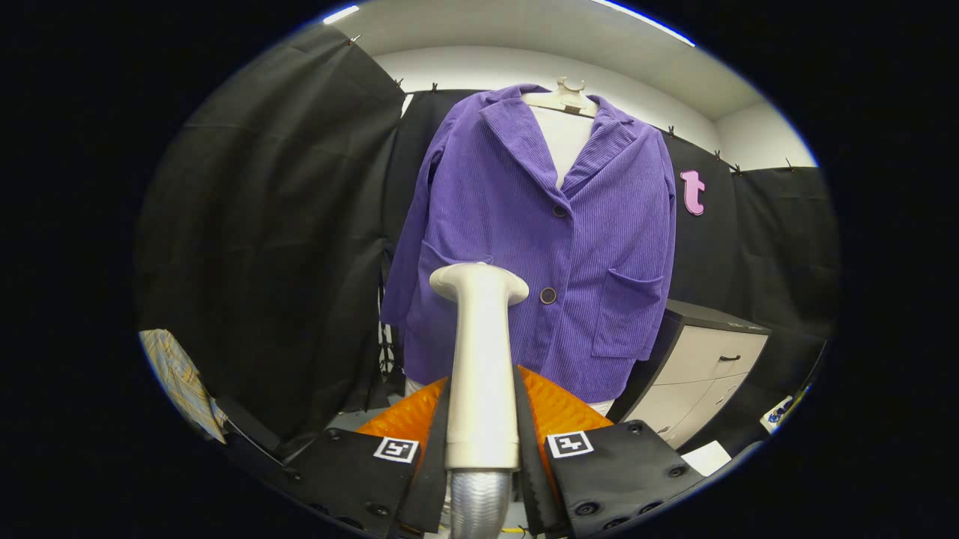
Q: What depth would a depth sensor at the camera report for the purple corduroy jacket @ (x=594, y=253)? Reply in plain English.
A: That's 30.1 cm.
